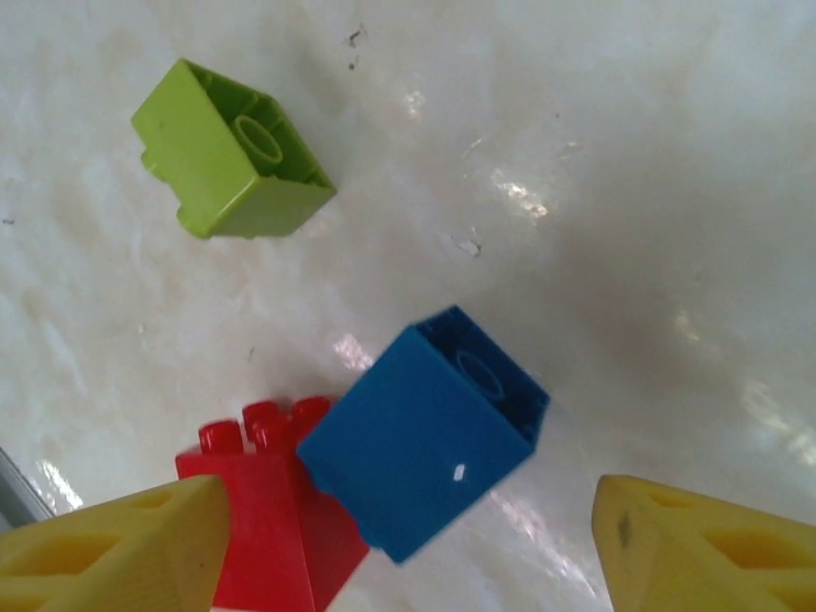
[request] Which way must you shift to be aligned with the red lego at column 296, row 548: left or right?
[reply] Left
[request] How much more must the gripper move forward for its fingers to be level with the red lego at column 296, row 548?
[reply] 0.006 m
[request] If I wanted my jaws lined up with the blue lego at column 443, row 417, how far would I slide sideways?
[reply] 0.006 m to the right
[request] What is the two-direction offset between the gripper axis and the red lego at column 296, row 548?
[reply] 0.025 m to the left / 0.021 m down
